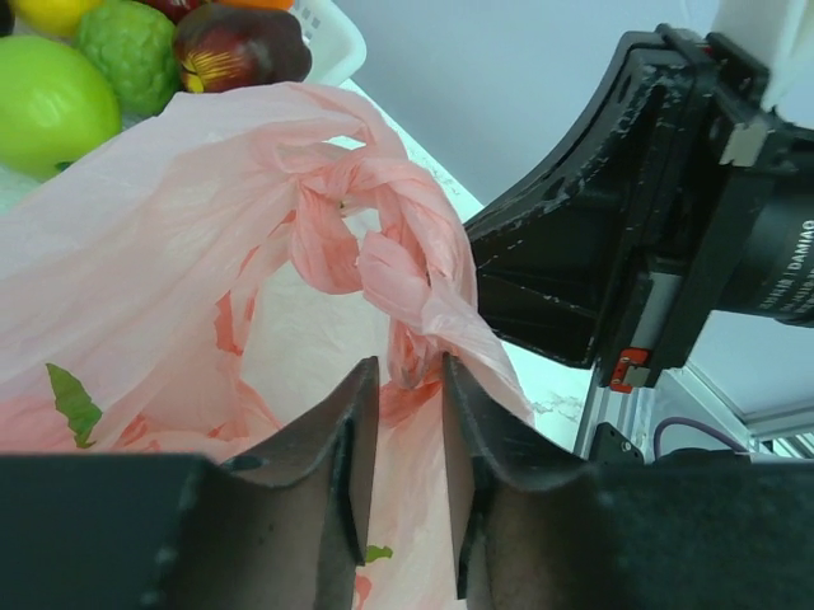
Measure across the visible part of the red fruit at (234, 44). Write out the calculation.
Real size: about 8.2 cm
Edge pixels: (175, 53), (301, 36)
Size in the image = sqrt((301 - 175)^2 + (53 - 36)^2) = 127 px
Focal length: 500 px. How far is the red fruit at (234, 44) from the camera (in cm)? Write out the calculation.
Depth = focal length * real size / size in the image = 500 * 8.2 / 127 = 32.3 cm
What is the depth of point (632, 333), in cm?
15.2
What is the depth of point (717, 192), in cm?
12.4
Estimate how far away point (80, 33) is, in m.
0.33
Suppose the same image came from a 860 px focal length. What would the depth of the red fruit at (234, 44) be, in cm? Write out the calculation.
Depth = focal length * real size / size in the image = 860 * 8.2 / 127 = 55.5 cm
